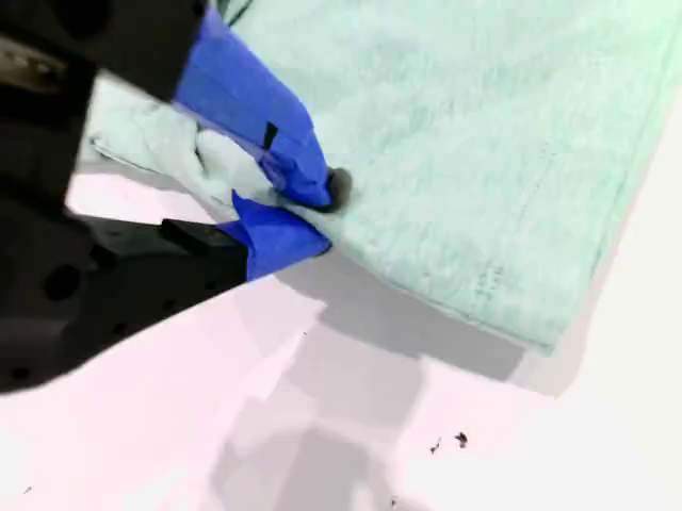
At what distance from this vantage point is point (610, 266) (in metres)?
0.142

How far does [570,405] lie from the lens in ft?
0.434

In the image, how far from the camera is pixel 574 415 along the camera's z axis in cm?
13.1

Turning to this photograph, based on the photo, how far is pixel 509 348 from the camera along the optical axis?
0.144 metres

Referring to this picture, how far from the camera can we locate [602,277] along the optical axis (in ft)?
0.464
